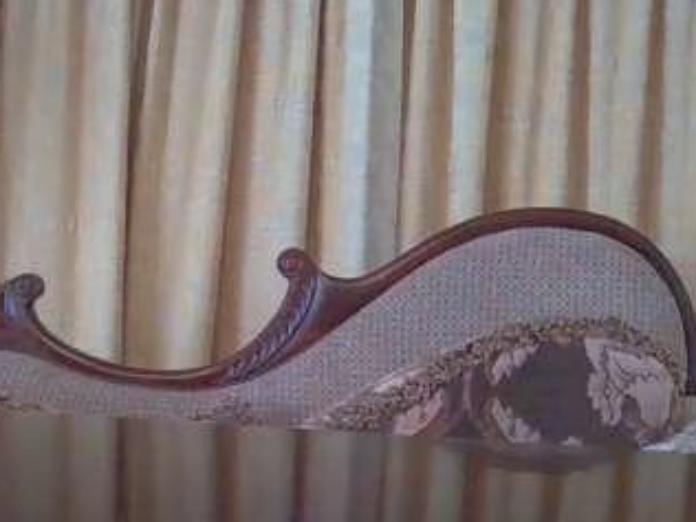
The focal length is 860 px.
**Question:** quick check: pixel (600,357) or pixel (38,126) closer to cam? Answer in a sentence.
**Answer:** Comparing how far pixel (600,357) and pixel (38,126) are from the camera, the nearer is pixel (600,357).

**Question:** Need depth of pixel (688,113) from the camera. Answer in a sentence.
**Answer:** The distance between the lens and pixel (688,113) is 2.35 m.

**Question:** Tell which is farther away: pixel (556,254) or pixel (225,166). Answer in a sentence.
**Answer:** Of the pair pixel (556,254) and pixel (225,166), the one farther out is pixel (225,166).

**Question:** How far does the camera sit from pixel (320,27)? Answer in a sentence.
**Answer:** In camera coordinates, pixel (320,27) has a depth of 2.32 m.

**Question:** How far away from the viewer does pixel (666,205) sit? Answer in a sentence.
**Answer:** Relative to the camera, pixel (666,205) sits at a depth of 2.34 m.

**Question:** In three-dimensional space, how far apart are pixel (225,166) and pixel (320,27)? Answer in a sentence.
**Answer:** The direct distance between pixel (225,166) and pixel (320,27) works out to 0.43 m.

